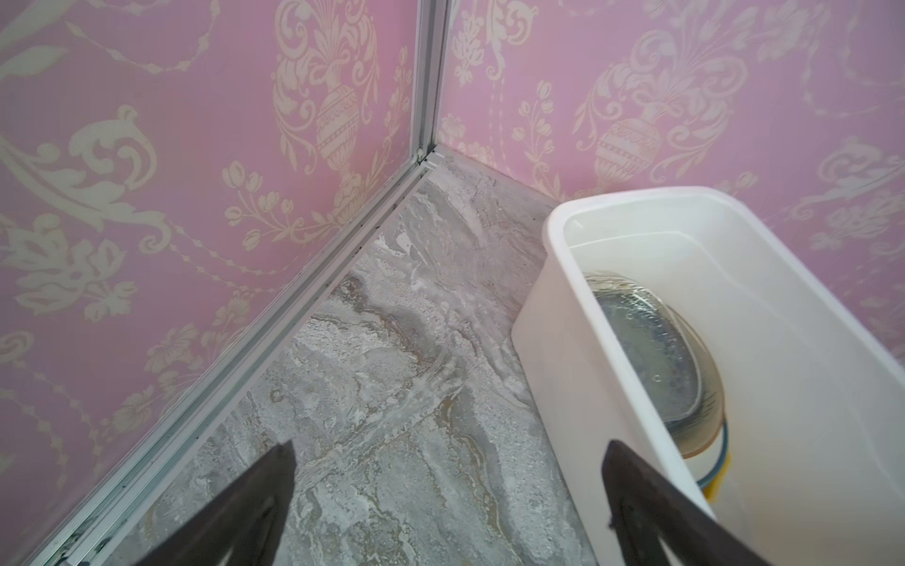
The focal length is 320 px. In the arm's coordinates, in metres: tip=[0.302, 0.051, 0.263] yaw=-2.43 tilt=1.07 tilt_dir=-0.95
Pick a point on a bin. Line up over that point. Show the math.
Bin: pixel (553, 235)
Spot straight below the gripper: (400, 495)
Error right in the image ≈ 0.100 m
Error up in the image ≈ 0.159 m
Image right, in the arm's axes = (cos(yaw), sin(yaw)) = (cos(-2.43), sin(-2.43)) = (-0.757, -0.653)
Image up, in the arm's axes = (-sin(yaw), cos(yaw)) = (0.653, -0.757)
Move = error right * image right + error up * image up = 0.100 * (-0.757, -0.653) + 0.159 * (0.653, -0.757) = (0.028, -0.186) m
Target = tip + move = (0.302, 0.051) + (0.028, -0.186) = (0.330, -0.135) m
Length of the move = sqrt(0.028^2 + (-0.186)^2) = 0.188 m
Lined up to begin with (within 0.02 m)? 0.188 >= 0.02, so no
